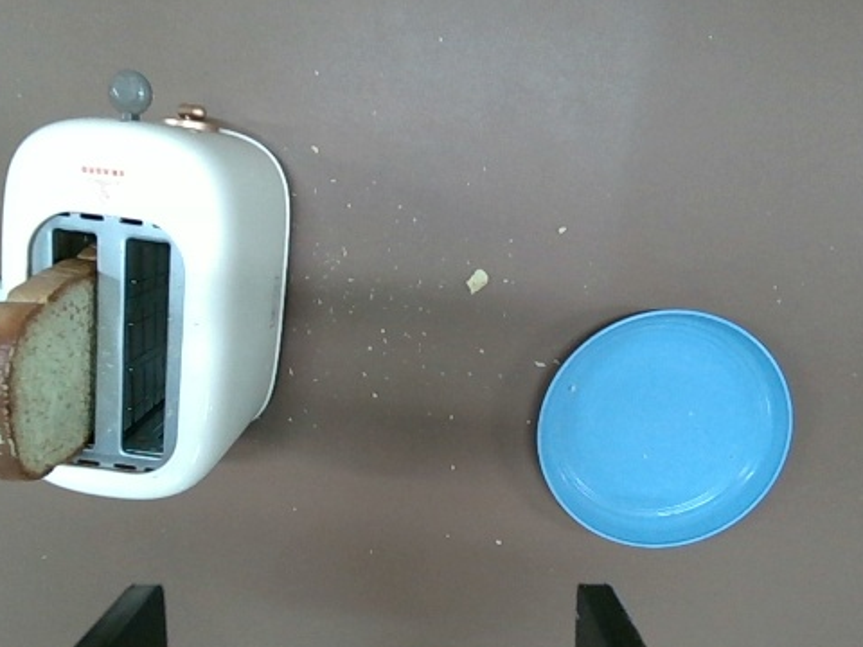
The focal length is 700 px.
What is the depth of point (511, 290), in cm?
54.1
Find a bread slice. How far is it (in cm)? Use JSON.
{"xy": [35, 345], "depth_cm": 34.2}
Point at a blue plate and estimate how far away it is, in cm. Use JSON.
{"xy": [666, 417], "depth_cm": 55.7}
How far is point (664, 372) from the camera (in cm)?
54.8
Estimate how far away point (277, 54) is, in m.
0.504
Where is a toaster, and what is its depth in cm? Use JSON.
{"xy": [178, 198], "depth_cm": 37.2}
